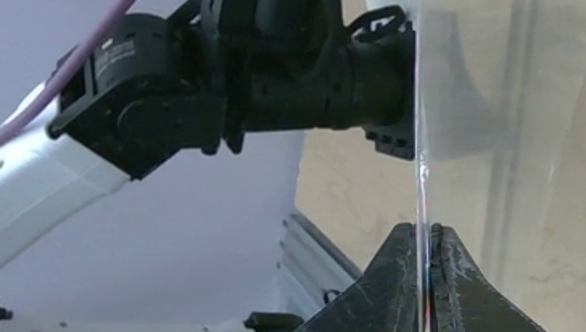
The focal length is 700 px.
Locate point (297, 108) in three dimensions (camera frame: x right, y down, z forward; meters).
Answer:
(0.004, -0.034, 0.420)

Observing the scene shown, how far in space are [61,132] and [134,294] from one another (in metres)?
0.549

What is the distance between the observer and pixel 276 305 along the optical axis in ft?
3.199

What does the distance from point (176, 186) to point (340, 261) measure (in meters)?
0.226

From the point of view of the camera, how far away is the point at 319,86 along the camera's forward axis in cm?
41.7

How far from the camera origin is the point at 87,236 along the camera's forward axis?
2.853ft

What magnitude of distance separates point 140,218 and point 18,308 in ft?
0.525

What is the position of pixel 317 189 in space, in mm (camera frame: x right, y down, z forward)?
(33, 28, 864)

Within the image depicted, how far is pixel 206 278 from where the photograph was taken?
3.072 feet

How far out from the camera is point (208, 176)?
89.7 centimetres

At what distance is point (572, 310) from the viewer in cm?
45.3

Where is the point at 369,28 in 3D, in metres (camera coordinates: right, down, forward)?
(0.051, -0.092, 0.462)

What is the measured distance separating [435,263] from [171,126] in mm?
296

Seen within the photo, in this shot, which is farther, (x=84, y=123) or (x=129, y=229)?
(x=129, y=229)

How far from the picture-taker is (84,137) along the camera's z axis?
0.395 meters

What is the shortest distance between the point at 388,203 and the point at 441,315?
0.607 meters

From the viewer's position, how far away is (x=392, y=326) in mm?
89

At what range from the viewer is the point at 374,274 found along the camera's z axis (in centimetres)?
11.0

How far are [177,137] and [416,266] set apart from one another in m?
0.300
